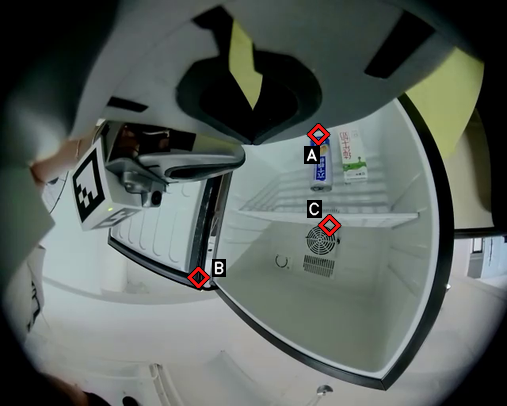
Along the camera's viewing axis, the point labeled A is 25 centimetres out.
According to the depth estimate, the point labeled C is 30 centimetres from the camera.
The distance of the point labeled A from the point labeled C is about 24 centimetres.
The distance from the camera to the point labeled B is 26 centimetres.
